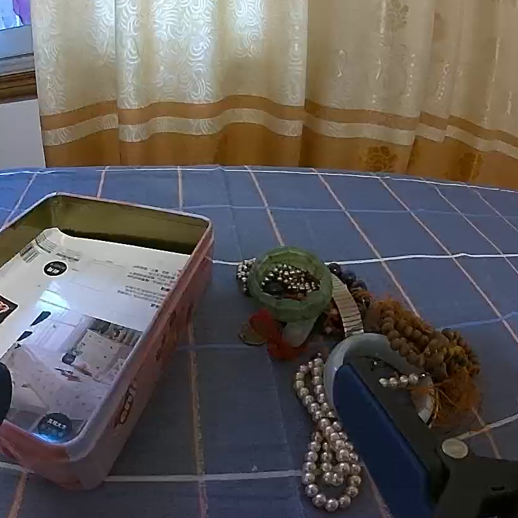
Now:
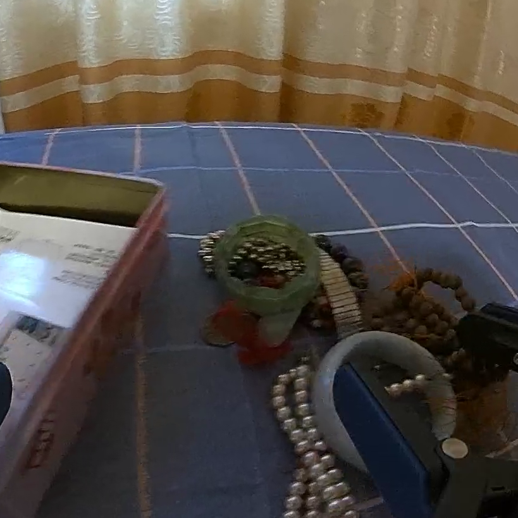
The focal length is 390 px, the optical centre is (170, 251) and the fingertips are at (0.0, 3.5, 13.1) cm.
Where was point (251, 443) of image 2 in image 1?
[278, 415]
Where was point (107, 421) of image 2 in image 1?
[167, 399]
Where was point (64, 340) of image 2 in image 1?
[138, 337]
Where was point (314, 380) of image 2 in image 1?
[325, 370]
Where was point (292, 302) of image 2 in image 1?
[310, 312]
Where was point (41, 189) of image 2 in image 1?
[103, 219]
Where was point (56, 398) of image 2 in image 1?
[136, 378]
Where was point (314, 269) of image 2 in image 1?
[326, 288]
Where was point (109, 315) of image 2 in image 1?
[173, 320]
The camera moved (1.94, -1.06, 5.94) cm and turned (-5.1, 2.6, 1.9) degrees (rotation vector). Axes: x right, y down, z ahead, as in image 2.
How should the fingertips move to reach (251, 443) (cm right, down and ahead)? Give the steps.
Match in image 1: (278, 415)
Lens distortion: noticeable, but triangulation still works here
Corrected for the turn = (278, 415) rotated by (5.1, -2.6, -1.9) degrees = (261, 371)
Disparity in y = 371 - 443 = -72 px
Pixels from centre = 371 - 251 = 120 px
Depth = (focal length * move down - pixels from centre * move ahead) / disparity = (390 * (-1.06) - 120 * 5.94) / (-72) = (-413.4 - 712.8) / (-72) = -1126.2 / (-72) = 15.6 cm
Right of the camera: about 3.6 cm
Down from the camera: about 8.5 cm
From the fingertips = (right, down, depth) - fingertips = (3.6, 8.5, 15.6) - (0.0, 3.5, 13.1) = (3.6, 5.0, 2.5) cm
Would closing now pinch that exact spot? no
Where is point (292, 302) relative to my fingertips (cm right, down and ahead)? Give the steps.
Match in image 1: (310, 312)
Lens distortion: small
Corrected for the turn = (310, 312) rotated by (5.1, -2.6, -1.9) degrees = (290, 272)
Disparity in y = 272 - 302 = -30 px
Pixels from centre = 272 - 251 = 21 px
Depth = (focal length * move down - pixels from centre * move ahead) / disparity = (390 * (-1.06) - 21 * 5.94) / (-30) = (-413.4 - 124.74) / (-30) = -538.14 / (-30) = 17.9 cm
Right of the camera: about 5.8 cm
Down from the camera: about 2.4 cm
From the fingertips = (right, down, depth) - fingertips = (5.8, 2.4, 17.9) - (0.0, 3.5, 13.1) = (5.8, -1.1, 4.8) cm
Would closing now pinch that exact spot? no
